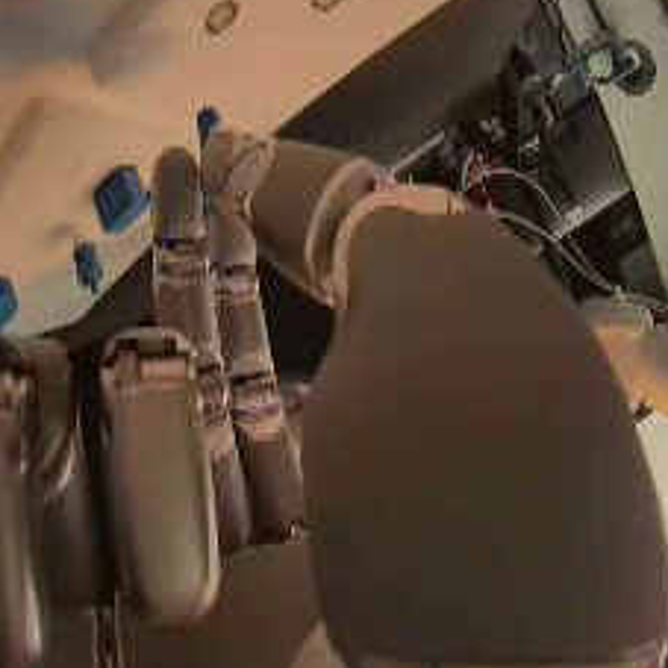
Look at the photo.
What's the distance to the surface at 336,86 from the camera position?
9.8 inches
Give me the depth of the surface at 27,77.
3.4 inches
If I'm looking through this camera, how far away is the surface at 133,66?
4.4 inches
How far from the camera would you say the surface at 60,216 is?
6.3 inches
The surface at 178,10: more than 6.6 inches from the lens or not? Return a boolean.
False
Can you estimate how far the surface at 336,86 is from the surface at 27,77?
8.0 inches
